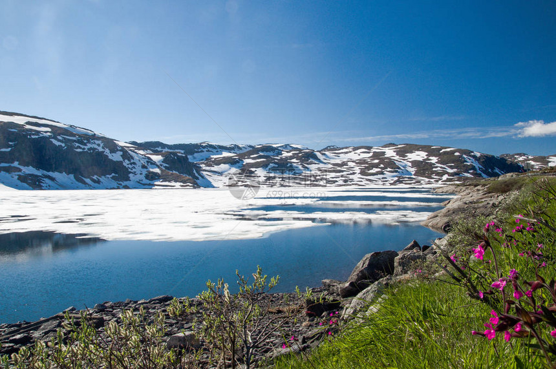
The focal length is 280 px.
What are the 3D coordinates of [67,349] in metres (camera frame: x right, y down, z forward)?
(-2.10, 1.65, 2.85)

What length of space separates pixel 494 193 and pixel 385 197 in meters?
23.4

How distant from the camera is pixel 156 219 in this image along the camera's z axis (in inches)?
1039

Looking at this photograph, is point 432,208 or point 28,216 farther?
point 432,208

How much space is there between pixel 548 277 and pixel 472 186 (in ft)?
232

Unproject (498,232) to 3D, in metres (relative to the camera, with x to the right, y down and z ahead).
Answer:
(3.13, 0.69, 4.05)

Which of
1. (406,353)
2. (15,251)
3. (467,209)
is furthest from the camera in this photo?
(467,209)

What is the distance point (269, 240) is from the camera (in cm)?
1809

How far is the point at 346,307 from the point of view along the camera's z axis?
630cm

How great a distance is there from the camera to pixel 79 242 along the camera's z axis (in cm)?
1820

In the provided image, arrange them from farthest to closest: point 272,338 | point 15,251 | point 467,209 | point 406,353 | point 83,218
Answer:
point 83,218, point 467,209, point 15,251, point 272,338, point 406,353

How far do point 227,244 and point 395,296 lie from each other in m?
14.6

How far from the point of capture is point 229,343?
375cm

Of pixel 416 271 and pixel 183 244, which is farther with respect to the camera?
pixel 183 244

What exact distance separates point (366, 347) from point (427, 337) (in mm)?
670

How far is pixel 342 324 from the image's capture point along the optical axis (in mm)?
3346

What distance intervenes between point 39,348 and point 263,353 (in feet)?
12.7

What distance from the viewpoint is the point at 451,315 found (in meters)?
2.21

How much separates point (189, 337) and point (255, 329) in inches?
134

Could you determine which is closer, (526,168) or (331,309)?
(526,168)

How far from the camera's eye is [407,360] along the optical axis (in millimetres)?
1871

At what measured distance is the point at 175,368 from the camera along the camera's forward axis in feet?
9.85

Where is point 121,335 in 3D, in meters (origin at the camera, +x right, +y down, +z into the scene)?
(-1.57, 1.52, 2.87)
